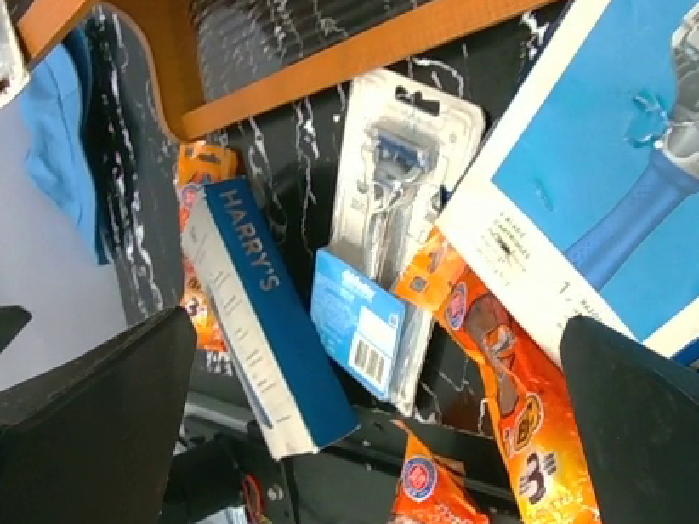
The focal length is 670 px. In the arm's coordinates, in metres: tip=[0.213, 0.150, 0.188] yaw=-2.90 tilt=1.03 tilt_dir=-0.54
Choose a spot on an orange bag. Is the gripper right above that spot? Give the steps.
Orange bag: at (538, 443)
Where the gripper would land: (668, 235)
Error right in the image ≈ -0.039 m
Error up in the image ≈ -0.092 m
Image right, in the arm's axes = (cos(yaw), sin(yaw)) = (cos(-2.90), sin(-2.90)) = (-0.971, -0.239)
Image up, in the arm's axes = (-sin(yaw), cos(yaw)) = (0.239, -0.971)
Move = error right · image right + error up · image up = -0.039 · (-0.971, -0.239) + (-0.092) · (0.239, -0.971) = (0.016, 0.099) m
Goal = tip + move = (0.213, 0.150) + (0.016, 0.099) = (0.229, 0.249) m
Length of the move = √(0.016² + 0.099²) = 0.100 m
Lined up (within 0.02 m)? 0.100 ≥ 0.02, so no
